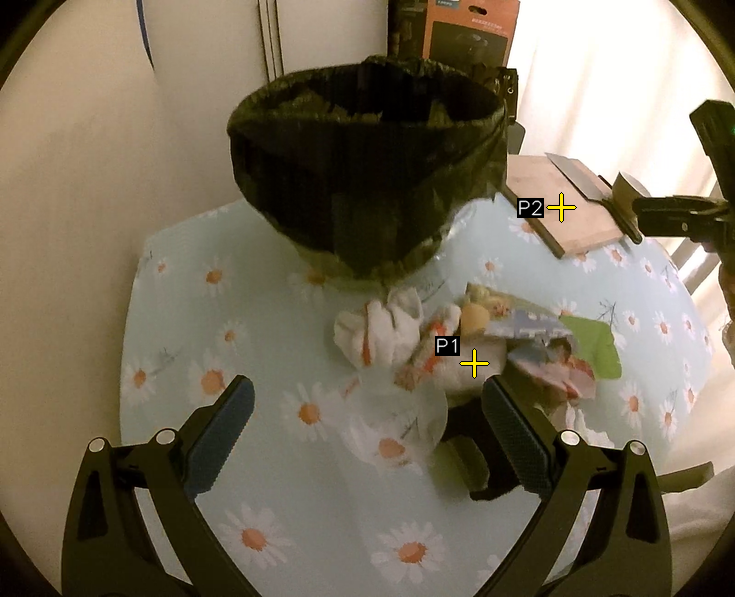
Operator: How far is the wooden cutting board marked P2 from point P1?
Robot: 34.8 cm
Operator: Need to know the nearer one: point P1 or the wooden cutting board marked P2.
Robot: point P1
